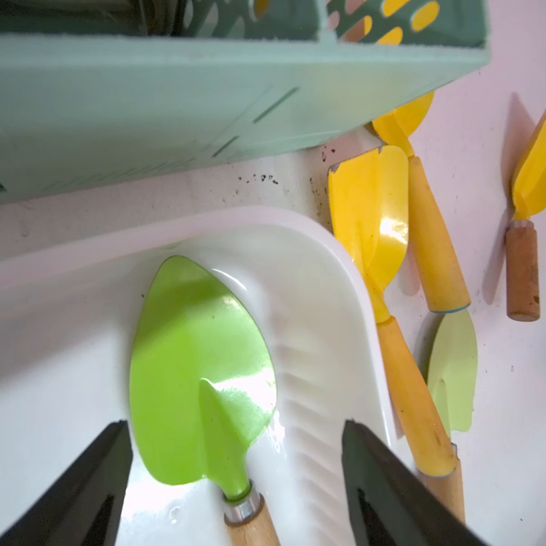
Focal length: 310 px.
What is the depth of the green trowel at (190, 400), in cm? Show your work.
Physical span ≈ 7.3 cm
Edges: (130, 401), (276, 400)
Span in pixels = √((276 − 130)² + (401 − 400)²) = 146 px
Depth = focal length × physical span / span in pixels = 310 × 7.3 / 146 = 15.5 cm
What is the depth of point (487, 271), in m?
0.287
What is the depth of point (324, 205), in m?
0.195
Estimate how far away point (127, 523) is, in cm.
13.8
